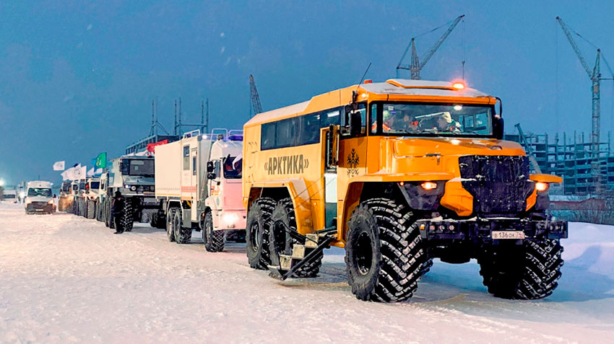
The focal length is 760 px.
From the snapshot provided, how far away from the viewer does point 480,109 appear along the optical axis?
41.3 feet

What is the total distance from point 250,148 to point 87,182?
3208 cm

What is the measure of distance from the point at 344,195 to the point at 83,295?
14.6 feet

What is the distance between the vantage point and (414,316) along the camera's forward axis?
9.99m

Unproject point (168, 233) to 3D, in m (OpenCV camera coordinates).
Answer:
(-4.61, 2.04, 25.20)

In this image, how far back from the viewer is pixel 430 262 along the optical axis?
1088 cm

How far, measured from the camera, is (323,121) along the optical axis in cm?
1355

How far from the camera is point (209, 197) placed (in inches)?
818

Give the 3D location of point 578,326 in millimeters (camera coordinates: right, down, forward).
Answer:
(3347, 1902, 9312)

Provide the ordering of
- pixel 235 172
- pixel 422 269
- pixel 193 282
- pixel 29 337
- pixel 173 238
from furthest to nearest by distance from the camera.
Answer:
pixel 173 238, pixel 235 172, pixel 193 282, pixel 422 269, pixel 29 337

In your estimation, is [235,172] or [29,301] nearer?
[29,301]

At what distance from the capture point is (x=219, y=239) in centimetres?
2047

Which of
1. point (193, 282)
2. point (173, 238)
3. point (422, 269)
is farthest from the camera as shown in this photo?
point (173, 238)

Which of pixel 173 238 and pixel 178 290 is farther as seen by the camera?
pixel 173 238

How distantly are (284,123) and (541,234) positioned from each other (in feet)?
20.4

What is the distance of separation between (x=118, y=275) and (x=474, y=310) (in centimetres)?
723

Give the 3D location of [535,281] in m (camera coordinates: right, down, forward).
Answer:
(3.45, 1.66, 11.43)

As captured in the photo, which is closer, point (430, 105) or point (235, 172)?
point (430, 105)

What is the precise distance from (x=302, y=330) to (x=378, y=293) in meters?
2.37

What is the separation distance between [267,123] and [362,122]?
15.1ft

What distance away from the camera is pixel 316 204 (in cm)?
1377

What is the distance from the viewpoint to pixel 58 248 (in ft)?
70.0

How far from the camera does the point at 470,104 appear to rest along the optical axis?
12508 millimetres
